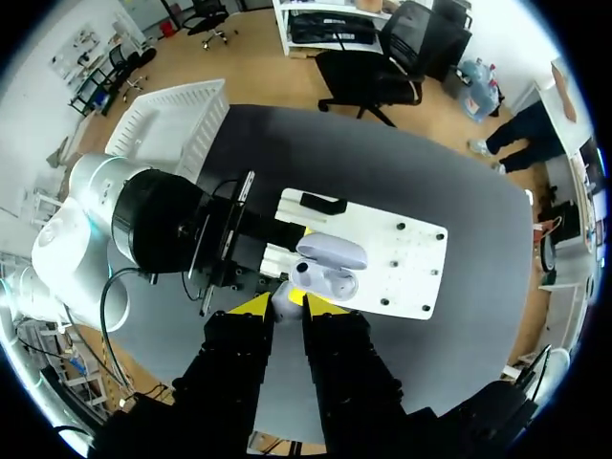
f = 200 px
the point at 177,147 or the point at 338,161 nearer to camera

point at 338,161

the point at 399,176 or the point at 374,316 nearer to camera

point at 374,316

the point at 192,74 or the point at 259,293 nearer to camera

point at 259,293

Guess how far the point at 306,150 is from the lens. In centimeters, please. Just the number.

34.8

